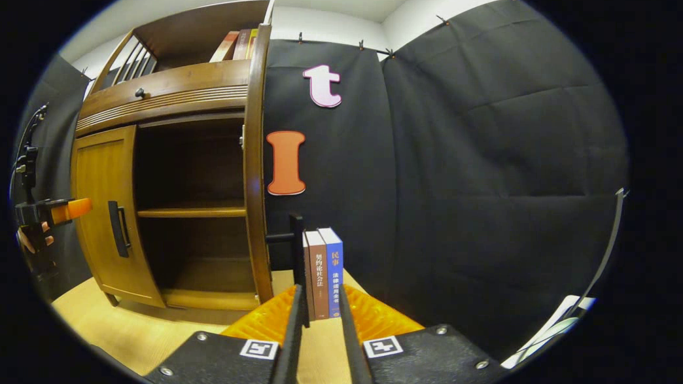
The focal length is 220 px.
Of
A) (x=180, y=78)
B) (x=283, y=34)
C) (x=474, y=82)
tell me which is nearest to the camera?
(x=180, y=78)

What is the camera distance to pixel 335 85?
1.01 meters

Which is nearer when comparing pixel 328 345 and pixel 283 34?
pixel 328 345

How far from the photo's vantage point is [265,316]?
3.70 inches

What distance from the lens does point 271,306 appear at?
10.7 centimetres

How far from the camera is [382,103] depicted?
3.476 feet

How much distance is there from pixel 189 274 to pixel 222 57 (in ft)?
2.87

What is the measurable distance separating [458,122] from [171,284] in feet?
4.04

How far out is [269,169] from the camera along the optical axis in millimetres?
946

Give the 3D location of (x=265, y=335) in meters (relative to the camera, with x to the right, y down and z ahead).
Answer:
(-0.033, 0.079, 0.074)

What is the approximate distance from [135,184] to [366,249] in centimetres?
103.4

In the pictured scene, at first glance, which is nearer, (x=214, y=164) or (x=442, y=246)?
(x=214, y=164)

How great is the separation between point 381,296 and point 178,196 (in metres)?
1.20

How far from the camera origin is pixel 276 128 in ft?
3.07

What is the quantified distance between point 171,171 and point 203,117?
1.519 ft

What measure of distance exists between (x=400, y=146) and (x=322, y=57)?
736mm

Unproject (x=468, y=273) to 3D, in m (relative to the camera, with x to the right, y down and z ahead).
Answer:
(0.507, 0.354, 0.657)

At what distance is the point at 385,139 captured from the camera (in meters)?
1.06

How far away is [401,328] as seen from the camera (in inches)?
3.20

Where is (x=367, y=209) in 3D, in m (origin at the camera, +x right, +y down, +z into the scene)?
(0.136, 0.101, 1.057)

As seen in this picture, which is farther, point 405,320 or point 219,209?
point 219,209

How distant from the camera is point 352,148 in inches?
40.58

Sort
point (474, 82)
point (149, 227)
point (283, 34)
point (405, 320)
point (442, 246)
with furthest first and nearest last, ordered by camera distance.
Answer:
point (283, 34), point (442, 246), point (474, 82), point (149, 227), point (405, 320)
